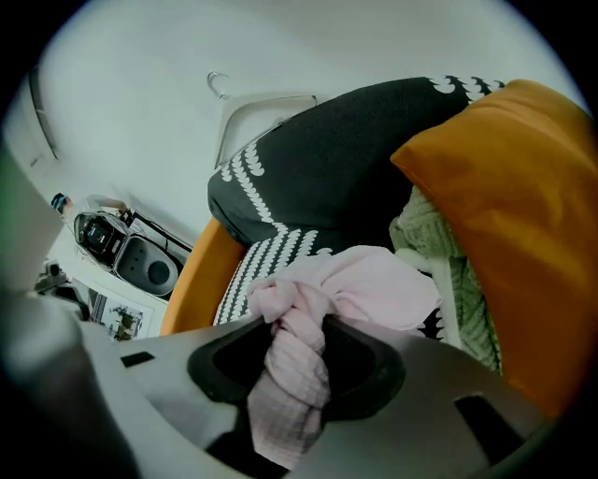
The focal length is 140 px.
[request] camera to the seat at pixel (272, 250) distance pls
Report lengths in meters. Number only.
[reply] 0.480
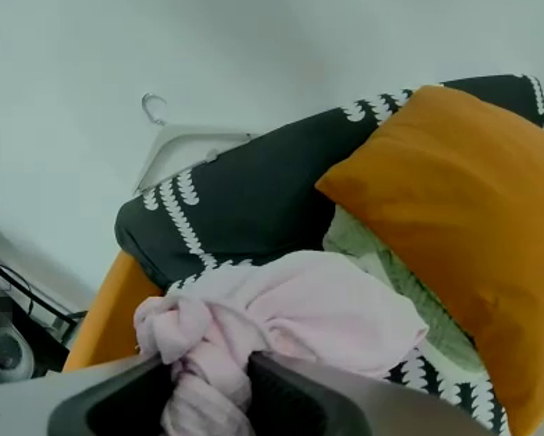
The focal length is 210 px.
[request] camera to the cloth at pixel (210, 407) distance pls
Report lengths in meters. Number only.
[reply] 0.066
